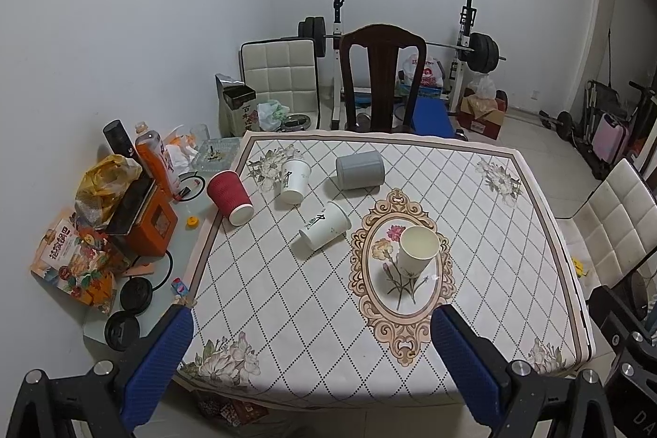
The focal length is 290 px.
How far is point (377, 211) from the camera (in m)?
0.643
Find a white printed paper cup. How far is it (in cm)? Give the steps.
Pixel: (296, 171)
Edge pixels: (291, 204), (298, 159)
Span in the image = sqrt((298 - 291)^2 + (204 - 159)^2) = 46 px
True span: about 10.8 cm
Distance from the camera = focal length * true span / span in the image = 290 * 10.8 / 46 = 68.1 cm
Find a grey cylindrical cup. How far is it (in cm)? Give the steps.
Pixel: (358, 169)
Edge pixels: (336, 174), (384, 167)
Span in the image = sqrt((384 - 336)^2 + (174 - 167)^2) = 49 px
True span: about 11.0 cm
Distance from the camera = focal length * true span / span in the image = 290 * 11.0 / 49 = 65.1 cm
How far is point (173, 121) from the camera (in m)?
0.871
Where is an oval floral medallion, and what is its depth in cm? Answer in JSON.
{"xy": [398, 305], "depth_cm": 49.9}
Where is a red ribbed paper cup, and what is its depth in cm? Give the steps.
Pixel: (227, 192)
Edge pixels: (216, 205), (245, 191)
Span in the image = sqrt((245 - 216)^2 + (205 - 191)^2) = 32 px
True span: about 7.3 cm
Distance from the camera = focal length * true span / span in the image = 290 * 7.3 / 32 = 66.2 cm
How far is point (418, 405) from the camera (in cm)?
42.4
